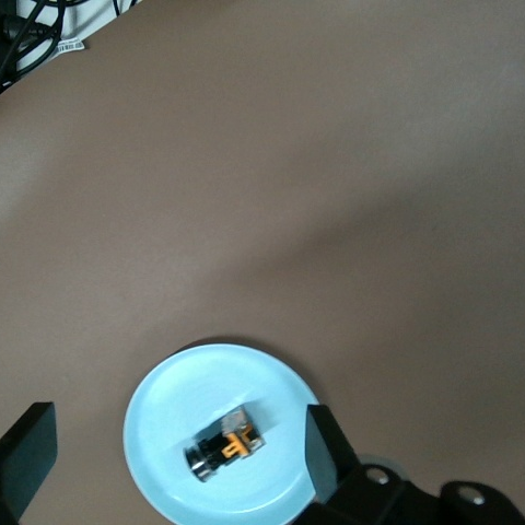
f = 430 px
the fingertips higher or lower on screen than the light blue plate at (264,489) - higher
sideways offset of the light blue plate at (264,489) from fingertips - 6.2 centimetres to the right
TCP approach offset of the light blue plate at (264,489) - 21.4 centimetres
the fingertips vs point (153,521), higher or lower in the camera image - higher
